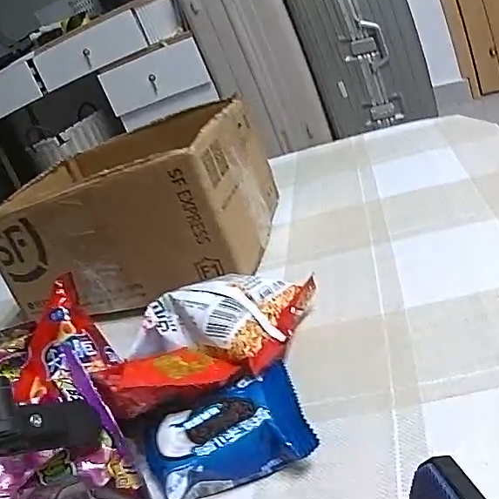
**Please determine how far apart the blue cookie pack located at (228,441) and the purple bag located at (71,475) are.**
About 3.2 inches.

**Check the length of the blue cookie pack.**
About 3.1 inches.

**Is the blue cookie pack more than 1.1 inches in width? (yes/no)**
Yes.

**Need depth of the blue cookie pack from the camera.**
About 9.4 inches.

